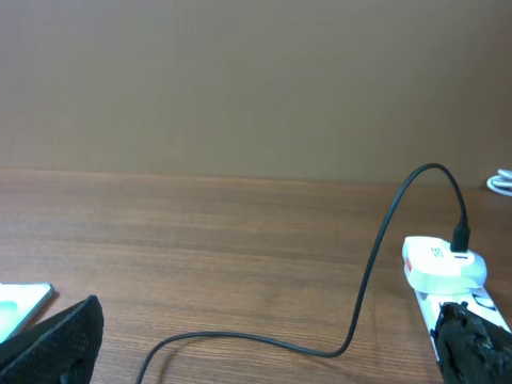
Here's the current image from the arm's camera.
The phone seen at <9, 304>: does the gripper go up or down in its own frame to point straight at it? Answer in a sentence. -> In the gripper's own frame, pointing straight at the phone seen at <9, 304> requires the gripper to move down.
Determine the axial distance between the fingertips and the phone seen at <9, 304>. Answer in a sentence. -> Moving straight along its axis, the tool tip reaches the level of the phone seen at <9, 304> after 19.2 cm.
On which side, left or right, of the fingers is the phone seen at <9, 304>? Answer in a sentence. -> With respect to the fingers, the phone seen at <9, 304> is located on the left.
